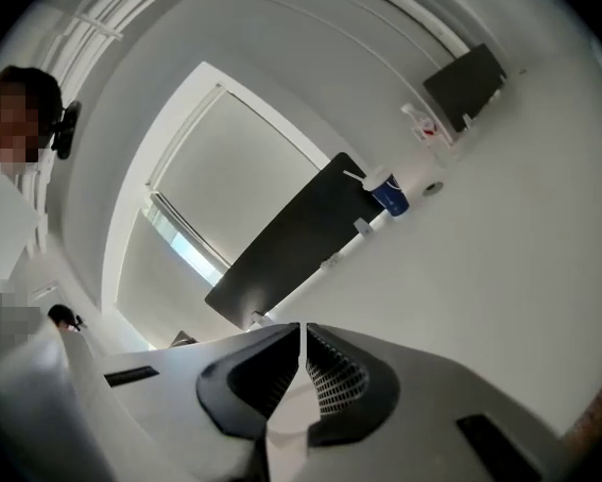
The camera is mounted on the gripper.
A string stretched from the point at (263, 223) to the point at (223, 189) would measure 27 cm.
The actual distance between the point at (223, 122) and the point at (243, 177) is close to 32 cm.
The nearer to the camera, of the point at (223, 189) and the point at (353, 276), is the point at (353, 276).
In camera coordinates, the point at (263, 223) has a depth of 78 cm.
